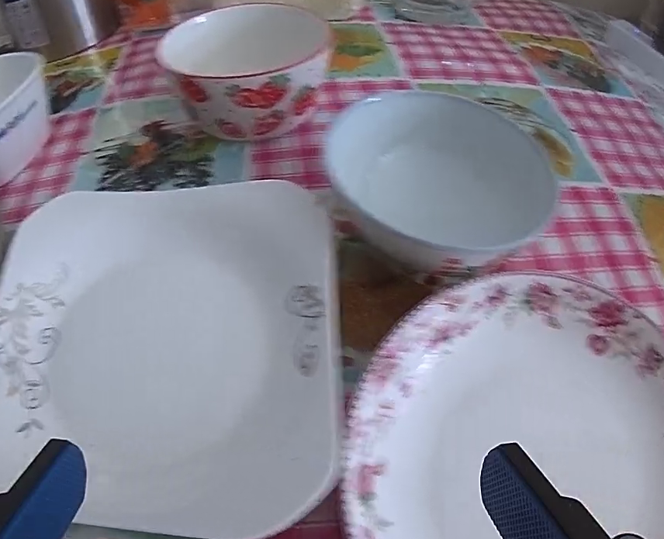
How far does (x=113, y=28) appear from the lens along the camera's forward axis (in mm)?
430

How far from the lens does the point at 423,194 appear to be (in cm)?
24.2

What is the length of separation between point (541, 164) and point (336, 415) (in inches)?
6.47

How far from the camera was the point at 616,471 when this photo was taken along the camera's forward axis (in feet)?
0.573

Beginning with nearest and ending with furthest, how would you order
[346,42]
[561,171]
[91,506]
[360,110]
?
[91,506], [360,110], [561,171], [346,42]

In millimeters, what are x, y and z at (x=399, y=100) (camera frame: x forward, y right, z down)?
(249, 38, -93)

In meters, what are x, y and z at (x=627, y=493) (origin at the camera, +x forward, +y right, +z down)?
(0.167, 0.137, 0.096)

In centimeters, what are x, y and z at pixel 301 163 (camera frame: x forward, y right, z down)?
(29.1, -1.8, -6.6)

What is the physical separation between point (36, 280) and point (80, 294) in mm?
25

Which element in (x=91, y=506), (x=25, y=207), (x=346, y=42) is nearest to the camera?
(x=91, y=506)

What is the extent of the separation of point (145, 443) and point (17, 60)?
1.014 feet

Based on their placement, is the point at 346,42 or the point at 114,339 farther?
the point at 346,42

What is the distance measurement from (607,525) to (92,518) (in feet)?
0.685

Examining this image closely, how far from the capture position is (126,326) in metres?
0.210

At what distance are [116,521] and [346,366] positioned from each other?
116 mm

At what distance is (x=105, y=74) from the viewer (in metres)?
0.368

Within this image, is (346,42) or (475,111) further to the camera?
(346,42)

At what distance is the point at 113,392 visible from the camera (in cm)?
18.9

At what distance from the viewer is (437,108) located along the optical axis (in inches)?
10.01

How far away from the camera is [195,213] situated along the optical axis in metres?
0.234

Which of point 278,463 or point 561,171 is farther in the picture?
point 561,171

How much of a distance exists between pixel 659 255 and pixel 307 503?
0.871 ft

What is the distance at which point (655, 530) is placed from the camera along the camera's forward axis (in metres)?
0.153
